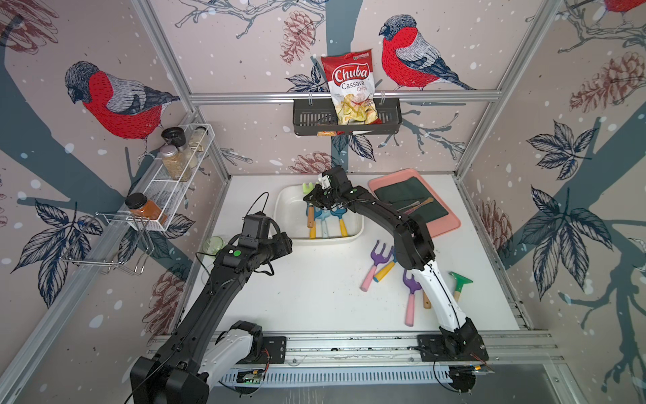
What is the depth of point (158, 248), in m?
0.810
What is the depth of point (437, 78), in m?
0.939
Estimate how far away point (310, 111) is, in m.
0.962
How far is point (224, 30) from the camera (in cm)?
79.8
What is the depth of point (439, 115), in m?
1.061
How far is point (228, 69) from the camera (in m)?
0.905
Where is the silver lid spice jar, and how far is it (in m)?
(174, 161), 0.724 m
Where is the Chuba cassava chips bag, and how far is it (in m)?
(350, 74), 0.827 m
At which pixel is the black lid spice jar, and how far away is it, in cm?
(176, 136), 74.4 cm
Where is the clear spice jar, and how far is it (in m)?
(198, 138), 0.865 m
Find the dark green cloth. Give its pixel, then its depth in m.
(398, 195), 1.165 m
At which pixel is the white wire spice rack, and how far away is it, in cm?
(178, 165), 73.5 cm
